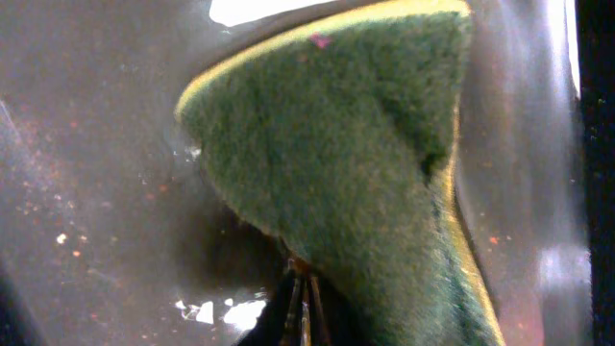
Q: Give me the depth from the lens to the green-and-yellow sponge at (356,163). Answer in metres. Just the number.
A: 0.088
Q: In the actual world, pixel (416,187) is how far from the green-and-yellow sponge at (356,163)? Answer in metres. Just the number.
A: 0.019
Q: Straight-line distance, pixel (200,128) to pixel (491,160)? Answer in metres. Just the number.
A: 0.084
